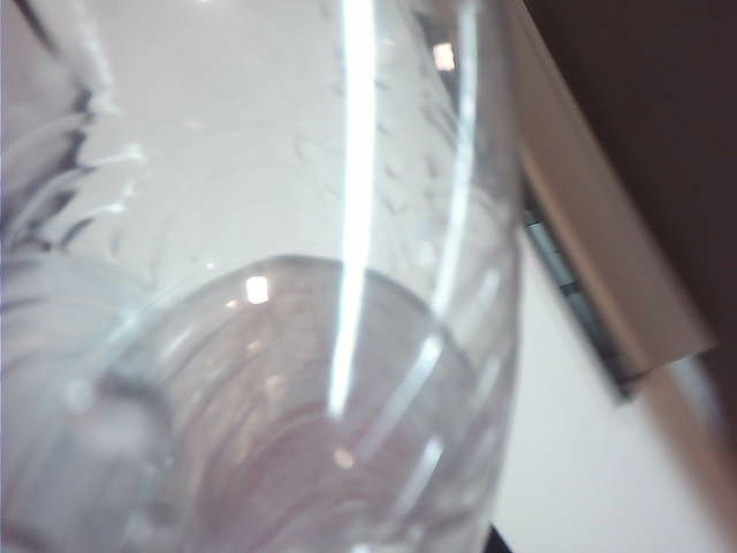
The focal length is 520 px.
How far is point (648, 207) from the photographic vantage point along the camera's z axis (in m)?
0.484

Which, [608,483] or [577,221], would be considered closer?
[608,483]

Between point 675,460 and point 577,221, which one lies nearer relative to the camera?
point 675,460

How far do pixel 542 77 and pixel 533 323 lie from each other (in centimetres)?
24.8

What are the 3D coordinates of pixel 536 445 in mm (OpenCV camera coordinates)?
(100, 105, 325)

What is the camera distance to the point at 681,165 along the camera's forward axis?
1.500 ft

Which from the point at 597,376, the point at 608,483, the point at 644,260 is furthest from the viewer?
the point at 644,260

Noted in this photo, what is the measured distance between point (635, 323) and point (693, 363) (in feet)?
0.244

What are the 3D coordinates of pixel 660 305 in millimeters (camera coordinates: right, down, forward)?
(253, 28, 468)

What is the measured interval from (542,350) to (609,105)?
25.8 cm

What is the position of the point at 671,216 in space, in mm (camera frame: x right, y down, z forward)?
(266, -53, 472)

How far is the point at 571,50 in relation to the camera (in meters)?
0.501

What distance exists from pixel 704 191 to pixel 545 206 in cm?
12.9

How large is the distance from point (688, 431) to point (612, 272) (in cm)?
15.5

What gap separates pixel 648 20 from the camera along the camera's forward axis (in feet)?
1.475

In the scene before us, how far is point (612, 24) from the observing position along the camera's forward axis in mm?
471

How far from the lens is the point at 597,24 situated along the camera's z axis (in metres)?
0.480

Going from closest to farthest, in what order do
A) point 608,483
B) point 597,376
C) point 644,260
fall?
1. point 608,483
2. point 597,376
3. point 644,260

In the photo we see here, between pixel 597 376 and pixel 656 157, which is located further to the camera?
pixel 656 157

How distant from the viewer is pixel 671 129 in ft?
1.496

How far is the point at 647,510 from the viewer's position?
0.370 metres

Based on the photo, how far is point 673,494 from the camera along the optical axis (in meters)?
0.402

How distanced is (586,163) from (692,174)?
86 millimetres
